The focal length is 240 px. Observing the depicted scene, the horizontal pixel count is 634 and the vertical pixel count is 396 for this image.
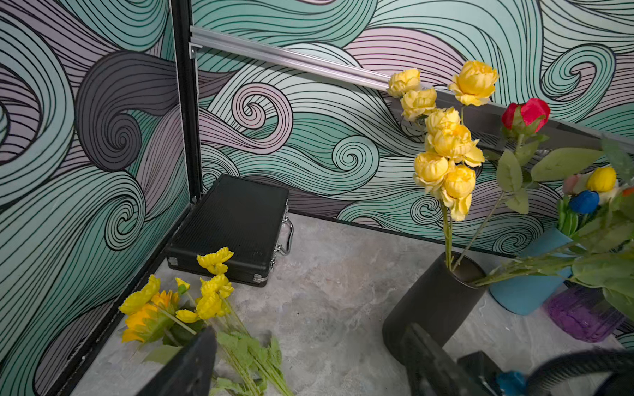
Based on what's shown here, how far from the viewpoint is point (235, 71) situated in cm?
56.9

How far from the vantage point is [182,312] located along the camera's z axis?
37.4 centimetres

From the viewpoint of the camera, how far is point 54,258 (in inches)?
12.45

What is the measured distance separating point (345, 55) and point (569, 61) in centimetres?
48.9

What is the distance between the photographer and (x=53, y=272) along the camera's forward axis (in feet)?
1.043

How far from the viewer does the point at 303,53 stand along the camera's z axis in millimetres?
544

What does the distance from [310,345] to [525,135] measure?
1.608 ft

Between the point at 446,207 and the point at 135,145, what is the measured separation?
0.542 metres

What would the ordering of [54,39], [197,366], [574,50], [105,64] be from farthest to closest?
[574,50] → [105,64] → [54,39] → [197,366]

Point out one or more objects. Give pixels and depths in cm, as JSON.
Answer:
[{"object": "yellow rose spray", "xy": [448, 147], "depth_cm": 30.2}]

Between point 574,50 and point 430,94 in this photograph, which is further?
point 574,50

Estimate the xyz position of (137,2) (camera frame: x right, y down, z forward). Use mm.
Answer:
(-298, -305, 385)

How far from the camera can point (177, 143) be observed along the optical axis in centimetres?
57.7

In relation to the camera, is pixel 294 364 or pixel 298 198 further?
pixel 298 198

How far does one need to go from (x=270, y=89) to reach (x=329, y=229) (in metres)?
0.383

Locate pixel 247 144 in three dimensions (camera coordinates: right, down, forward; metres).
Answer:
(-0.199, -0.142, 0.667)

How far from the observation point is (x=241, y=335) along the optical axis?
0.375 m

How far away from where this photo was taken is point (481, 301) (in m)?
0.592
